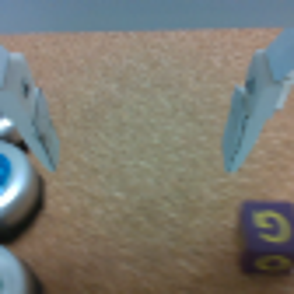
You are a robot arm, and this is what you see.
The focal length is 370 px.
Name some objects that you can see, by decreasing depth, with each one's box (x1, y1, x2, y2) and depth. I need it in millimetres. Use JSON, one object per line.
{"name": "silver round metal object", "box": [0, 116, 21, 144], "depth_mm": 300}
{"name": "silver round metal object", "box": [0, 144, 42, 238], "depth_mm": 261}
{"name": "purple letter cube", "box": [242, 200, 294, 273], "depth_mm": 231}

